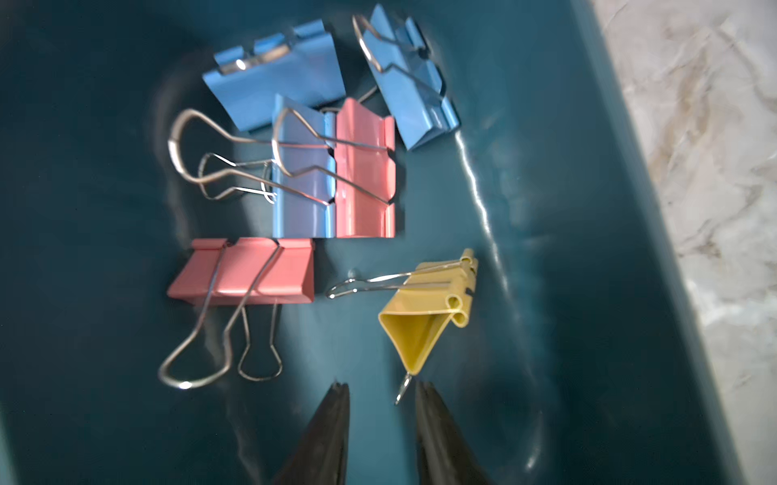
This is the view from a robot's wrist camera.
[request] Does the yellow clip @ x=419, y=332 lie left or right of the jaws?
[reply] Right.
